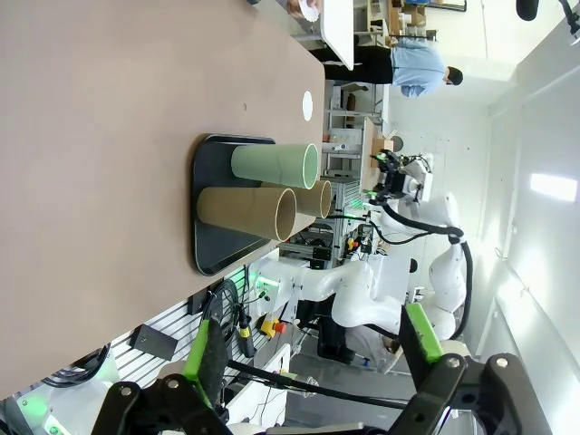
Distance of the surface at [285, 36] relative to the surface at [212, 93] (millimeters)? 384
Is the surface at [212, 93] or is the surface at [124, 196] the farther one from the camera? surface at [212, 93]
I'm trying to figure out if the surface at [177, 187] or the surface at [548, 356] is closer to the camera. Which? surface at [177, 187]
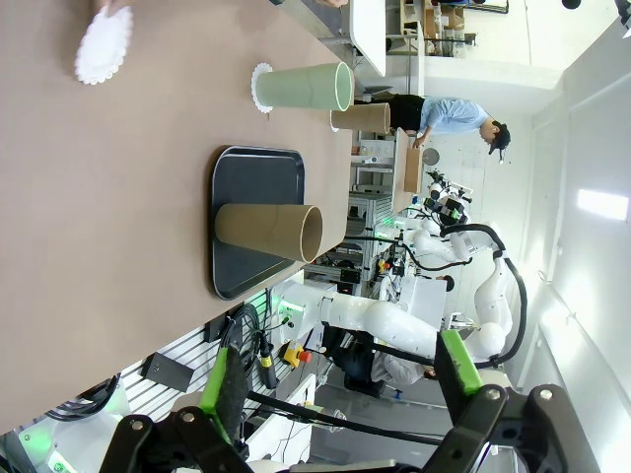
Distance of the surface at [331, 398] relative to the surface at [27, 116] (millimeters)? 4193
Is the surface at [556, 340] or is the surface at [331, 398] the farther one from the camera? surface at [331, 398]
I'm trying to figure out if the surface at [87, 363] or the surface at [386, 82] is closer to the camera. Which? surface at [87, 363]
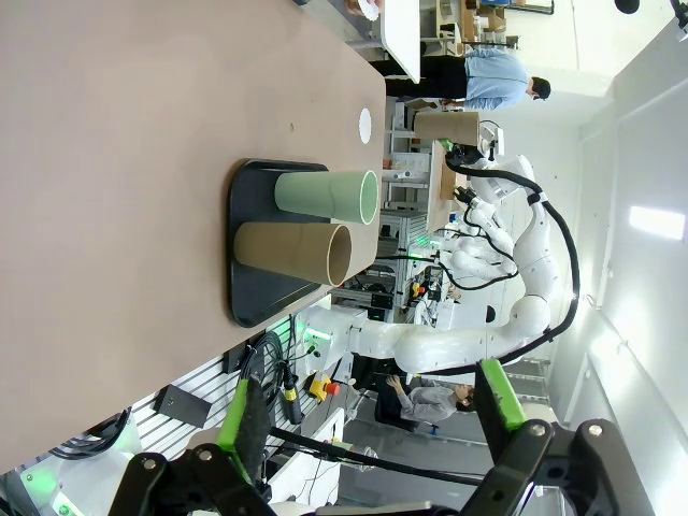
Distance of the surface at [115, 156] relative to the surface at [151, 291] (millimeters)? 163
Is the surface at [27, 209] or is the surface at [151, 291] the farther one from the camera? surface at [151, 291]
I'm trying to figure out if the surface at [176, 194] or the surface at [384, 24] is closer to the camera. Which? surface at [176, 194]
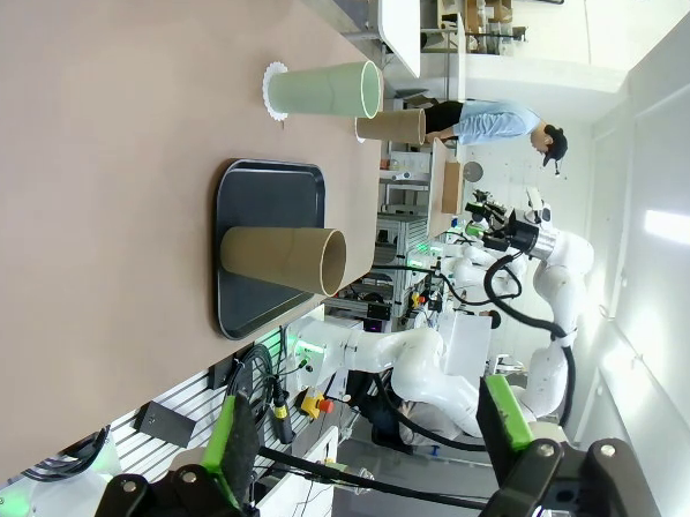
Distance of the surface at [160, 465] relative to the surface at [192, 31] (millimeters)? 713
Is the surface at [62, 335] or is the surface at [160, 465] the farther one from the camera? surface at [160, 465]
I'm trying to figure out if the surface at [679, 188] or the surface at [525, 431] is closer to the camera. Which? surface at [525, 431]
